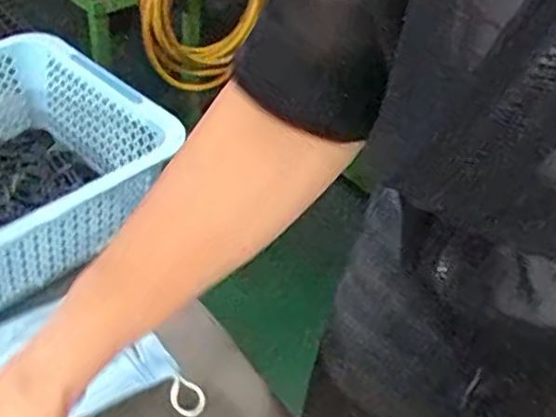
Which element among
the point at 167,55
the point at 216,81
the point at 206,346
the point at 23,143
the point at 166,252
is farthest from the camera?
the point at 216,81

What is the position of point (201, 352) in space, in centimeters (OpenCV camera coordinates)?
(-6.4, 12.0, 53.9)

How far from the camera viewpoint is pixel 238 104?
361mm

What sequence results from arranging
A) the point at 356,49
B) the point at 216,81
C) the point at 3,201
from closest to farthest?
the point at 356,49
the point at 3,201
the point at 216,81

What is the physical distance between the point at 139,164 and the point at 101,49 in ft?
3.208

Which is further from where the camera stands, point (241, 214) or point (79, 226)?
point (79, 226)

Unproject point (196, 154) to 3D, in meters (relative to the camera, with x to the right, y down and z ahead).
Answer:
(-0.047, -0.030, 0.362)

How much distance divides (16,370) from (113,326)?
56mm

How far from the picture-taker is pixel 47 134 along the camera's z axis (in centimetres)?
76.4

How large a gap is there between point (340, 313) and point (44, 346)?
0.870 ft

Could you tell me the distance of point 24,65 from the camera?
727mm

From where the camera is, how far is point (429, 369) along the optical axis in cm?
47.4

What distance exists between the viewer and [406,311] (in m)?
0.483

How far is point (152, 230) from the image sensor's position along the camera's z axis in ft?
1.152

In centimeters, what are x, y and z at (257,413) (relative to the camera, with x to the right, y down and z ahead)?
(-1.8, 16.3, 52.3)

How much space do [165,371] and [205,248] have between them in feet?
0.692

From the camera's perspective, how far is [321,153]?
359 millimetres

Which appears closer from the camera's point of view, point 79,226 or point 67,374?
point 67,374

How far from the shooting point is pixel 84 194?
524mm

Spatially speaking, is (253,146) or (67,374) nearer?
(67,374)

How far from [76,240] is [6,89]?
267 mm

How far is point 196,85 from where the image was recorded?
5.435ft

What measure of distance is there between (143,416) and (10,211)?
281 mm
